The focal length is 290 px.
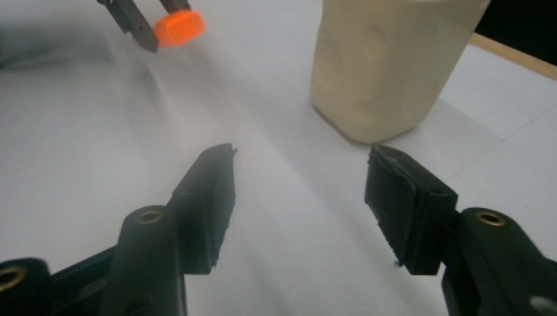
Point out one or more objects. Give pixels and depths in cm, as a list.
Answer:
- cup [388, 59]: 16.5 cm

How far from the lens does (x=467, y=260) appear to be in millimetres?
63

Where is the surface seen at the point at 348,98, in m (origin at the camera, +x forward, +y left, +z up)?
(0.199, -0.049, 0.041)

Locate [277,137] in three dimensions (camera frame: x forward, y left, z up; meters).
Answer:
(0.225, 0.000, 0.016)

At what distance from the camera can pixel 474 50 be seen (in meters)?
0.352

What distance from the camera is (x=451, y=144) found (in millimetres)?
230

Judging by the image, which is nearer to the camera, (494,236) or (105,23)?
(494,236)

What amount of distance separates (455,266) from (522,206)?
0.564ft

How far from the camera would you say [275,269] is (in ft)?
0.503

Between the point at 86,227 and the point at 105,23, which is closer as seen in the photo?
the point at 86,227

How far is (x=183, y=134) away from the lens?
22.1 cm

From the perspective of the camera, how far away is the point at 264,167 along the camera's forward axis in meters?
0.202

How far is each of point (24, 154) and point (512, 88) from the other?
44.0 cm

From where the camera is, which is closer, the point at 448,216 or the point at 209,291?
the point at 448,216

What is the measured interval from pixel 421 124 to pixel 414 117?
37 mm

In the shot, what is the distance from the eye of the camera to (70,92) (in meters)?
0.250

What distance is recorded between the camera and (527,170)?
21.5cm

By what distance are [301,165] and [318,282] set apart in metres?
0.082
